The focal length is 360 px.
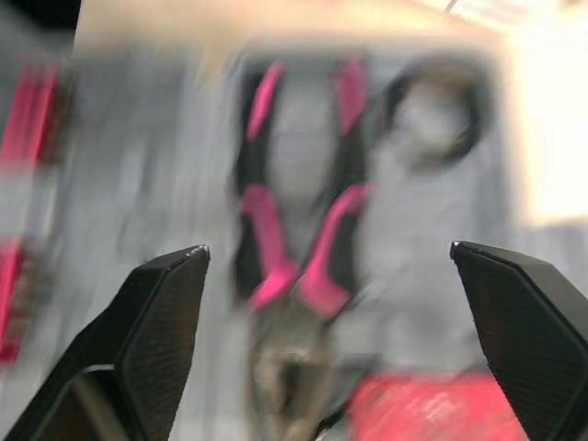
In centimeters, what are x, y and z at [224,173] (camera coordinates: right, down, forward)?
(-3.5, -2.4, 17.8)

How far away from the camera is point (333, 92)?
0.19 metres

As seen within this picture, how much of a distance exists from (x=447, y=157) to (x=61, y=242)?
19.1 centimetres

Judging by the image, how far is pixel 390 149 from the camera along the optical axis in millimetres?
177

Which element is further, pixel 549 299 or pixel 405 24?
pixel 405 24

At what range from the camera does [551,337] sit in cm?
6.1

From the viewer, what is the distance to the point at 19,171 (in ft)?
0.57

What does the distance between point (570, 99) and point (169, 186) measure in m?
0.22

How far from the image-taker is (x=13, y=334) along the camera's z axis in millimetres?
157

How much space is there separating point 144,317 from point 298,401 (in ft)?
0.34

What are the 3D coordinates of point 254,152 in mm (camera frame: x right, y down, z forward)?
(-20, -34, 179)

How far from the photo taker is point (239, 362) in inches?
6.05

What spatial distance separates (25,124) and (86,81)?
0.04 m

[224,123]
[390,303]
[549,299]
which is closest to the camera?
[549,299]

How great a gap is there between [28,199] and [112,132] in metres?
0.05

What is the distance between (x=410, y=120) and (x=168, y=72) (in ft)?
0.43

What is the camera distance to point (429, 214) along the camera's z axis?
0.551 ft

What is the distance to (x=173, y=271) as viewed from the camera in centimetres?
7.4

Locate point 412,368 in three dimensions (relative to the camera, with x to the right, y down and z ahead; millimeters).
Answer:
(49, 62, 150)

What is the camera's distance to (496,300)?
78 mm

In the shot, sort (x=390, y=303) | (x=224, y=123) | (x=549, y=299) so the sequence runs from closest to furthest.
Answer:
(x=549, y=299)
(x=390, y=303)
(x=224, y=123)

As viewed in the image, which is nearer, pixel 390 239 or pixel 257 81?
pixel 390 239

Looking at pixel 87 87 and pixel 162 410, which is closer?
pixel 162 410
